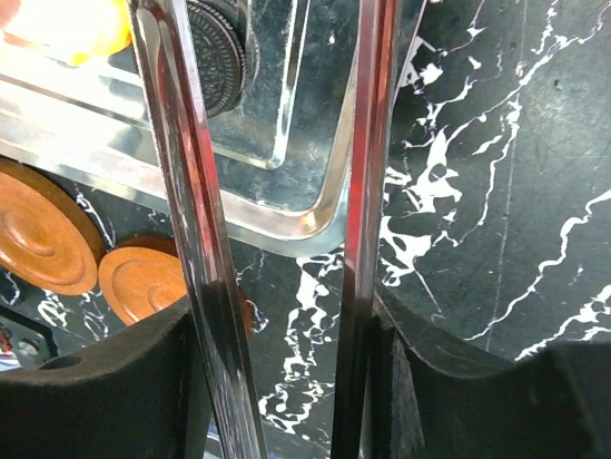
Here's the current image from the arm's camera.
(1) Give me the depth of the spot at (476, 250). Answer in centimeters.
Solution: 19.9
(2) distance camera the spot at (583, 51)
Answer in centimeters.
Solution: 13.9
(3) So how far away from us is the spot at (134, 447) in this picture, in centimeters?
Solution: 6.6
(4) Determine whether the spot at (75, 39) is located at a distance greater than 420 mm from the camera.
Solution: nope
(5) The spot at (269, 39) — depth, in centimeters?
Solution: 16.9
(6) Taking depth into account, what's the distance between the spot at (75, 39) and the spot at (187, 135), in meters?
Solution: 0.139
